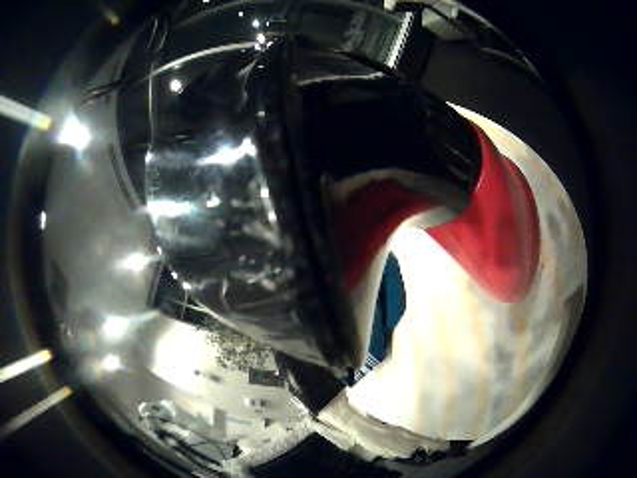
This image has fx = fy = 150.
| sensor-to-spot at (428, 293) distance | 222 mm |
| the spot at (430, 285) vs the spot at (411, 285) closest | the spot at (430, 285) |
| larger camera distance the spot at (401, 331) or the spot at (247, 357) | the spot at (247, 357) |
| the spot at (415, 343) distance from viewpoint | 214 mm |
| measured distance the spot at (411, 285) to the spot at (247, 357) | 2688 mm |
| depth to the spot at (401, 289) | 286 mm |
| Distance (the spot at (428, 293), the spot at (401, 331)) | 109 mm |
